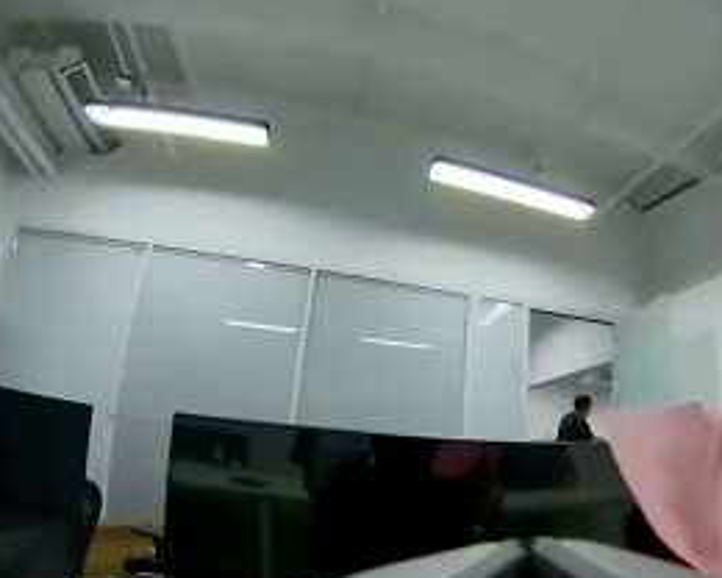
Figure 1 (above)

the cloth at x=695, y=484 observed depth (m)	0.15
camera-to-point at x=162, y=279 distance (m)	3.00
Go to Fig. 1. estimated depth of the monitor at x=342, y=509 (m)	0.36
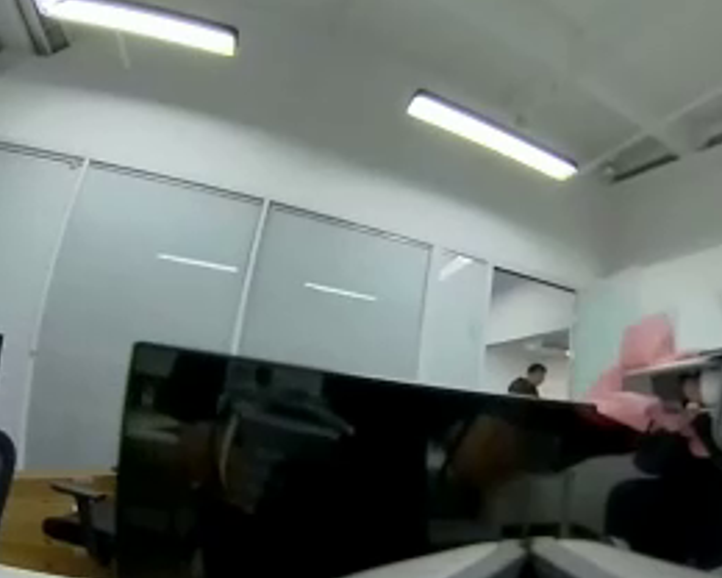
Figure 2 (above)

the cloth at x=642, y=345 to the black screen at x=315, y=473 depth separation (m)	0.08
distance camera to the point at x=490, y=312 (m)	3.07
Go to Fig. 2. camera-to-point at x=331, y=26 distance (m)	2.90
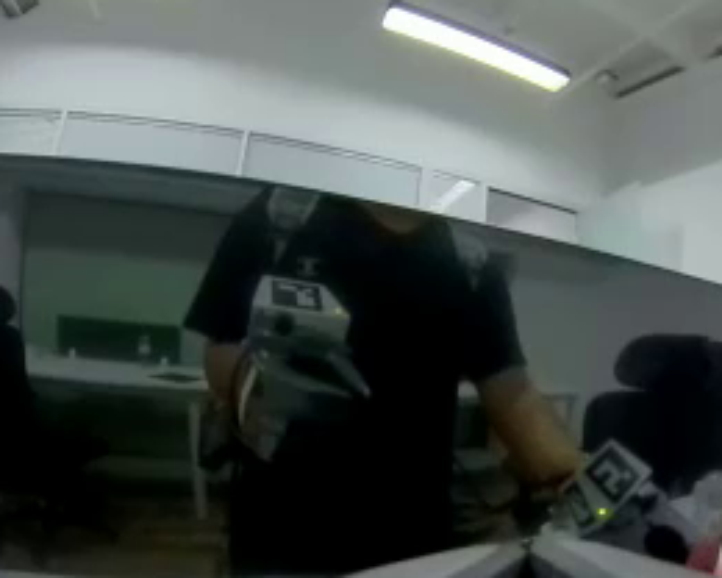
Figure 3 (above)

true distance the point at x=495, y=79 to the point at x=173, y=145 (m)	2.34
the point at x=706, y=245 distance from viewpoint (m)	2.15
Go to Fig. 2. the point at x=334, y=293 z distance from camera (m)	2.78
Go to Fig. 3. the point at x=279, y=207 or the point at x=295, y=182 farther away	point at x=295, y=182
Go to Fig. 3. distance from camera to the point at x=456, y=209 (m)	2.93
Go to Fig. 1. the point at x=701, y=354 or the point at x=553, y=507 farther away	point at x=701, y=354
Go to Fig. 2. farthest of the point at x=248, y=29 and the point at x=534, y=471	point at x=248, y=29
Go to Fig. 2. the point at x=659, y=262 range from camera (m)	2.79
